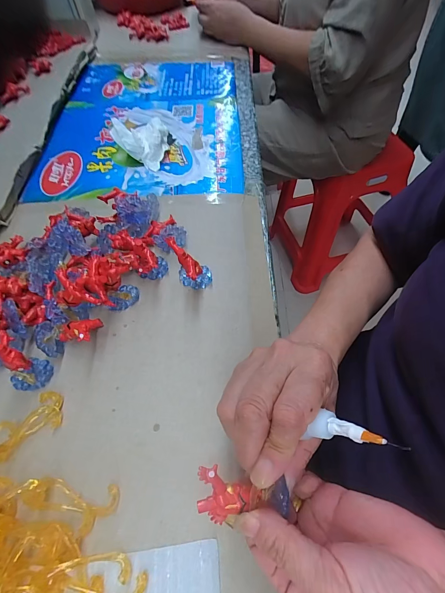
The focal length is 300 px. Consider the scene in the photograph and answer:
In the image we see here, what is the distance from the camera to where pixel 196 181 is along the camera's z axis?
441mm

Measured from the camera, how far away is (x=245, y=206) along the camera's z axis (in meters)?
0.417

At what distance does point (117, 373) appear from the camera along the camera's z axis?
28.5cm

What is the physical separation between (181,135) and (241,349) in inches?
15.05

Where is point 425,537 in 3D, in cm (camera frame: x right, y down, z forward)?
(11.1, 13.2, 14.2)

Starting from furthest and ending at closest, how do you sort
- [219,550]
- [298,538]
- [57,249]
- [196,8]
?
1. [196,8]
2. [57,249]
3. [219,550]
4. [298,538]

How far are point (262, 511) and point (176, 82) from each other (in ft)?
2.212

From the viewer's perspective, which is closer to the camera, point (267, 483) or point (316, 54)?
point (267, 483)

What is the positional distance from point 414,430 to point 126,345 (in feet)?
0.853

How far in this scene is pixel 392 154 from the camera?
0.853m

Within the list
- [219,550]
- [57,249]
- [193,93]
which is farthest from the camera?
[193,93]

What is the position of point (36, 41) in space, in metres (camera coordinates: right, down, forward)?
(-0.354, -0.485, 0.674)

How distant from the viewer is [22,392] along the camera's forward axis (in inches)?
11.04

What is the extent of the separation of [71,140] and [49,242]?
9.30 inches

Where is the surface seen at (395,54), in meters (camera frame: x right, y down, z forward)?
(0.362, -0.493, 0.644)

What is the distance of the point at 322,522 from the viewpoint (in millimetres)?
180

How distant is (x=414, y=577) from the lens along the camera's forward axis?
0.126 m

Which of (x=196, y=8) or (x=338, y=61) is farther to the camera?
(x=196, y=8)

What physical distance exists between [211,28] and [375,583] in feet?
2.975

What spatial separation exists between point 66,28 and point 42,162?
14.96 inches

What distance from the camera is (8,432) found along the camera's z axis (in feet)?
0.840

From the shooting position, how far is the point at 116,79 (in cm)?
62.2

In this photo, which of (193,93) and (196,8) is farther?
(196,8)
